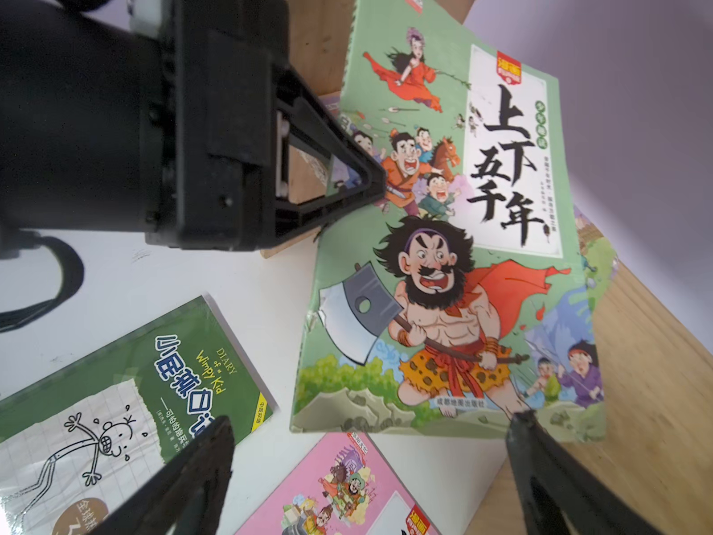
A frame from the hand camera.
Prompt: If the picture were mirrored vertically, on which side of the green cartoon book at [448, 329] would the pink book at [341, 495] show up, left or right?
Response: left

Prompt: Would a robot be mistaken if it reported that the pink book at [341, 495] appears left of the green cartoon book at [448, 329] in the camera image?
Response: no

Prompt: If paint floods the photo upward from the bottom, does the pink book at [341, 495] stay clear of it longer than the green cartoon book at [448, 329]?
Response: no

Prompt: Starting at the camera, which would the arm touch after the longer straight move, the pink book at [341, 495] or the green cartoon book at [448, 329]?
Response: the pink book

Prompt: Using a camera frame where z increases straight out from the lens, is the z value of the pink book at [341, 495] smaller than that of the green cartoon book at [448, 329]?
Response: no

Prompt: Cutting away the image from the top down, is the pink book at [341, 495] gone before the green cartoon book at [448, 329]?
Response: no

